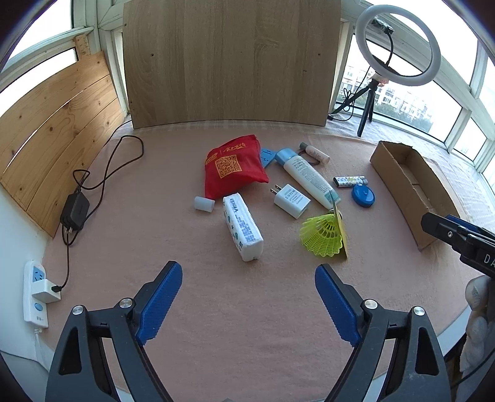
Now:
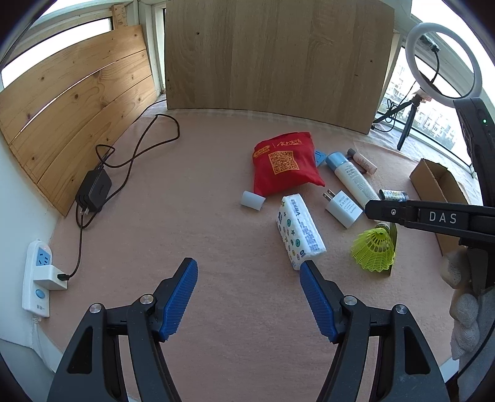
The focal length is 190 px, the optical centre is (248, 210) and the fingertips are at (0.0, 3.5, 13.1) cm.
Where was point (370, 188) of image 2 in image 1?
[321, 177]
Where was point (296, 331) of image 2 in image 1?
[250, 316]
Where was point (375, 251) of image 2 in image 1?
[327, 237]
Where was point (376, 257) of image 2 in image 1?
[328, 242]
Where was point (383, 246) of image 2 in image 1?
[335, 231]
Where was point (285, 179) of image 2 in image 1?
[231, 181]
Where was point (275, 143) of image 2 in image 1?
[222, 149]
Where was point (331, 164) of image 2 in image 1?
[280, 160]
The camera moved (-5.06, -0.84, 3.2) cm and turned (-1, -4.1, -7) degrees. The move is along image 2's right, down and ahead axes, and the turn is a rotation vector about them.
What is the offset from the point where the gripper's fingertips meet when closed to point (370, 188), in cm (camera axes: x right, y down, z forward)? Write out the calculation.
Same point in image 1: (321, 177)
Lens distortion: too large to triangulate
Depth by eye ≈ 26.6 cm
Right of the camera ≈ 20.2 cm
Down from the camera ≈ -3.7 cm
Offset = (right, down, depth) − fingertips = (20.2, -3.7, 26.6) − (0.0, 3.5, 13.1) = (20.2, -7.2, 13.5) cm
Would the fingertips close on that exact spot? no
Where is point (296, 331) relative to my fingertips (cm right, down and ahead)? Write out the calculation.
Same point in image 1: (250, 316)
Lens distortion: too large to triangulate
Depth by eye ≈ 17.3 cm
Right of the camera ≈ 5.3 cm
Down from the camera ≈ 13.2 cm
Offset = (right, down, depth) − fingertips = (5.3, 13.2, 17.3) − (0.0, 3.5, 13.1) = (5.3, 9.7, 4.2) cm
Would the fingertips close on that exact spot? no
